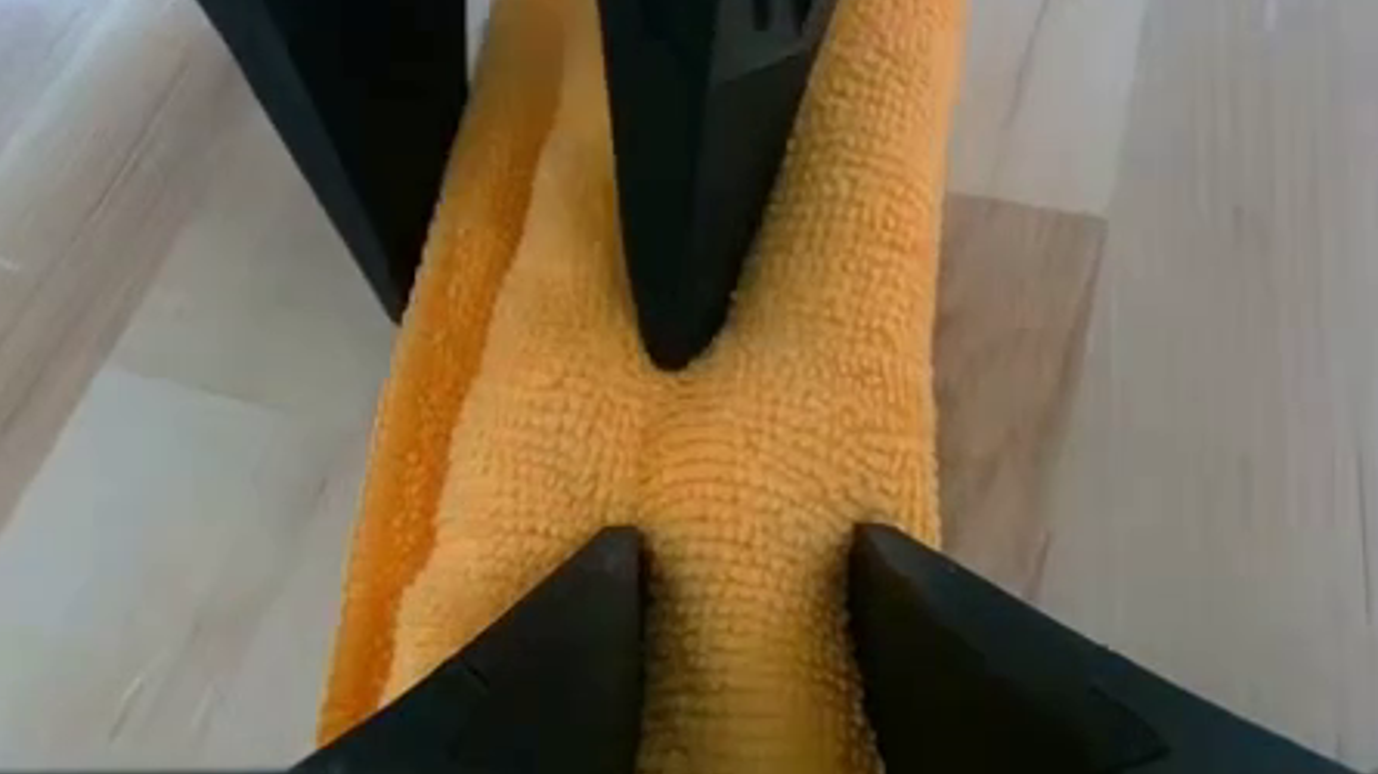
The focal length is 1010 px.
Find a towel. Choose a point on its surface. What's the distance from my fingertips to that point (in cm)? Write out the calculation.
Where the fingertips would meet: pixel (739, 577), depth ≈ 11.0 cm
Towel: pixel (546, 441), depth ≈ 10.9 cm
Forward = object depth - fingertip depth = 10.9 - 11.0 = -0.1 cm
Right of the fingertips ≈ -2.1 cm
Down from the fingertips ≈ -1.5 cm
Total distance = √(forward² + right² + down²) = √((-0.1)² + (-2.1)² + (-1.5)²) = 2.6 cm
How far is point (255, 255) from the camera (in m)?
0.151
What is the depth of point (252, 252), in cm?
15.1
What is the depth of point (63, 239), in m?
0.158
